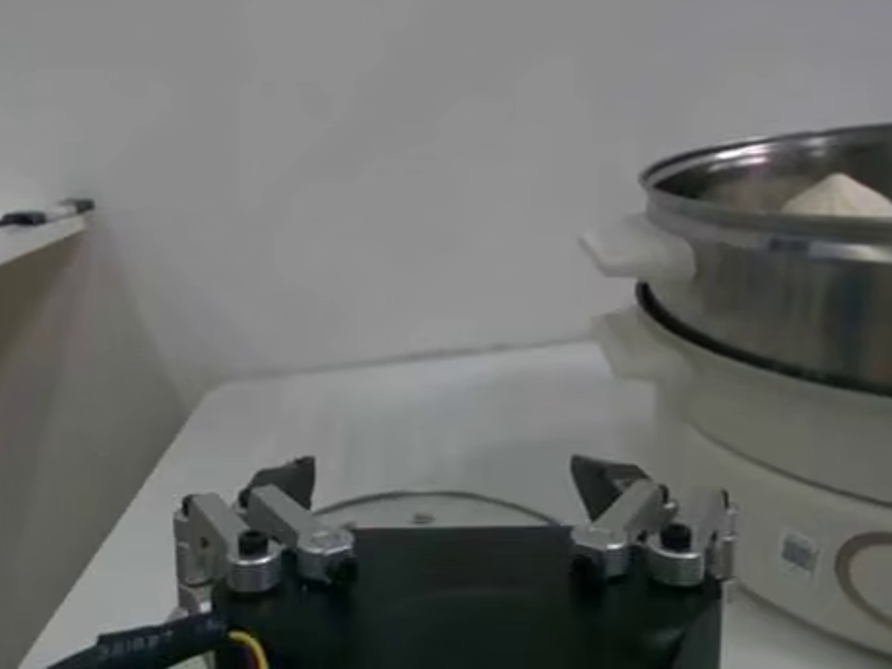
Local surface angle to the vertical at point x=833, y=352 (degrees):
0
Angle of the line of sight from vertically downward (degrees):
67
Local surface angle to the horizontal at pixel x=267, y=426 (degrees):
0
